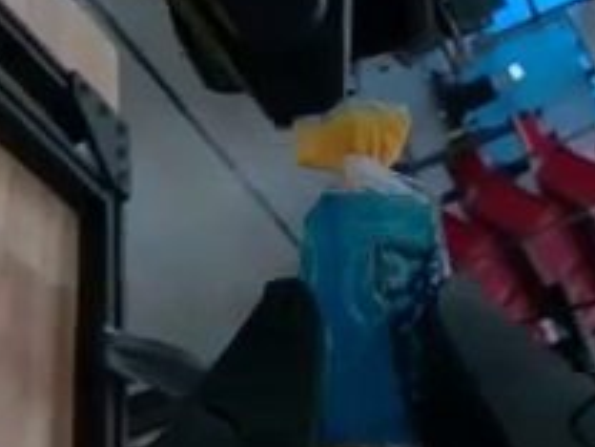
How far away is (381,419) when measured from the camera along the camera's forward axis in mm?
101

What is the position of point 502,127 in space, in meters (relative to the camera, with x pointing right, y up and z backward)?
(0.994, 0.472, -4.586)

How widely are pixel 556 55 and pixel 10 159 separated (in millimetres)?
4324

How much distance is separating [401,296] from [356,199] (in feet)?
0.039

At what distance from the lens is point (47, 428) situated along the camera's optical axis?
0.436 m

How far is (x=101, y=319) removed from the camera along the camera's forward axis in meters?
0.485

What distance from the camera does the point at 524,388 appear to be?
0.078m

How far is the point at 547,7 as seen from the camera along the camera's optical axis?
4493mm

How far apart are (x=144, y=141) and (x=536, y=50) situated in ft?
7.890

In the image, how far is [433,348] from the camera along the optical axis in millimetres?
90

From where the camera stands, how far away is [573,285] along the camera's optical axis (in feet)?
13.124

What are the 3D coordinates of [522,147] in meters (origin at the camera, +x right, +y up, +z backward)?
(1.073, 0.368, -4.515)

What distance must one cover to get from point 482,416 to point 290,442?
0.017 meters

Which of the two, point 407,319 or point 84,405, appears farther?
point 84,405

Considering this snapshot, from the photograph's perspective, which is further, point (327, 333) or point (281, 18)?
point (281, 18)

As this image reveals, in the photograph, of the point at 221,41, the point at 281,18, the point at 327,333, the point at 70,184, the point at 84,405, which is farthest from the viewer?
the point at 70,184

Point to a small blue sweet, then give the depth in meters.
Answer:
(373, 270), 0.104 meters

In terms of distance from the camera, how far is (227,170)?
3.455 meters
